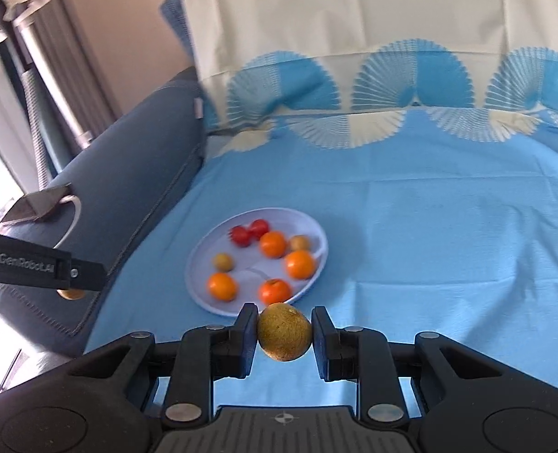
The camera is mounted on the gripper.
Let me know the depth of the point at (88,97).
Approximately 96.3 centimetres.

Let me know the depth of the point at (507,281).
Approximately 33.8 centimetres.

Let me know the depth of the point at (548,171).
Approximately 44.6 centimetres.

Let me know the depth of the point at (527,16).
Approximately 46.7 centimetres.

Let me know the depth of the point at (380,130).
Approximately 65.1 centimetres.

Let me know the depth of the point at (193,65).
Approximately 94.6 centimetres.

